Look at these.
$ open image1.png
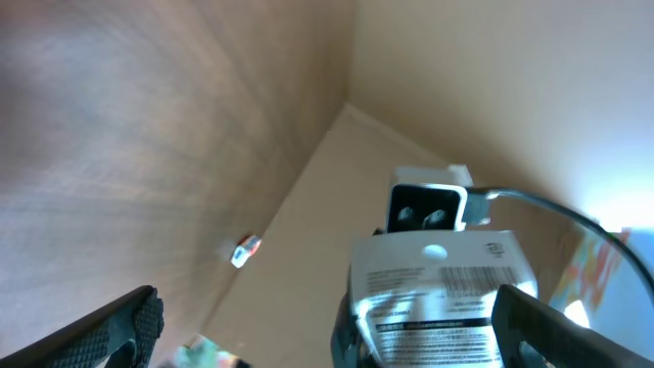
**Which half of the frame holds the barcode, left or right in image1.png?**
Right.

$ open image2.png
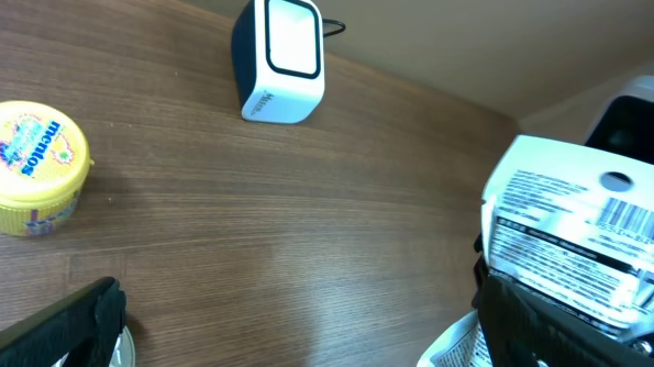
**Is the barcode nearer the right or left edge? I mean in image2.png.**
Right.

